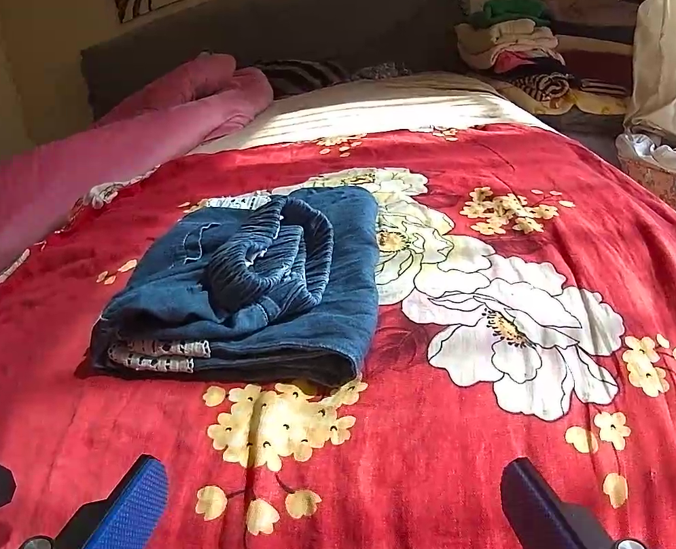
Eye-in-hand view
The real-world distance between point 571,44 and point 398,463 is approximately 184.7 centimeters.
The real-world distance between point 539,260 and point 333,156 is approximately 41.1 centimeters.
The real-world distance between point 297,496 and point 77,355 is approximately 23.4 centimeters.
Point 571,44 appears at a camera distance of 134.6 centimeters.
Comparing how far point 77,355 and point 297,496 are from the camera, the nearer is point 297,496.
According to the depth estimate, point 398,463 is 17.9 centimeters from the camera.
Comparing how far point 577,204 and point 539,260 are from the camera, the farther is point 577,204.
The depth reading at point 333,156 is 63.7 centimeters.
